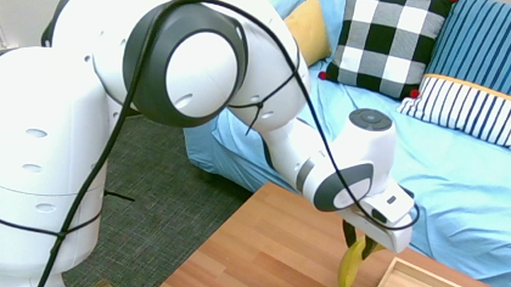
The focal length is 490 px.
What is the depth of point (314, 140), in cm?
79.6
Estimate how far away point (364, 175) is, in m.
0.753
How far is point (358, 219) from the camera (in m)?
0.930
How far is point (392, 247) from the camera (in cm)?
89.3
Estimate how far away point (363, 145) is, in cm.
75.0
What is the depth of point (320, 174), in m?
0.752
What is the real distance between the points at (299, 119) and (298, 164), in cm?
20.8
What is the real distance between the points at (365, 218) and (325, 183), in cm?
19.8
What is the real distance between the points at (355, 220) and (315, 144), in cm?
21.7
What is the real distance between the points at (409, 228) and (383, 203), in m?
0.072
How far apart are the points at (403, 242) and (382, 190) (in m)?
0.110
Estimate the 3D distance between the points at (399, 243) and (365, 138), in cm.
22.5
